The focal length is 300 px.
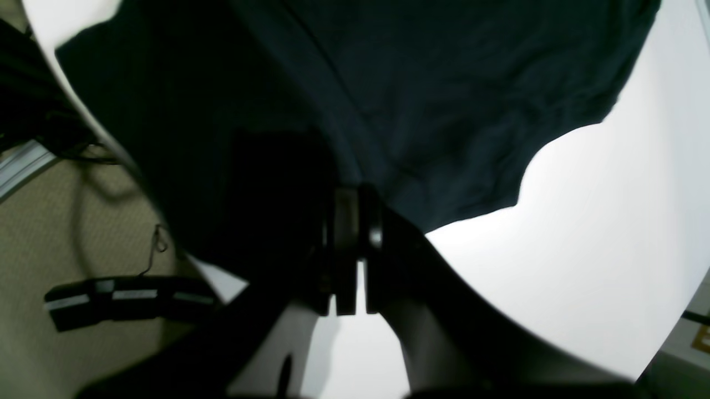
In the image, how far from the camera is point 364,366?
0.753ft

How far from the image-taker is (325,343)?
0.21m
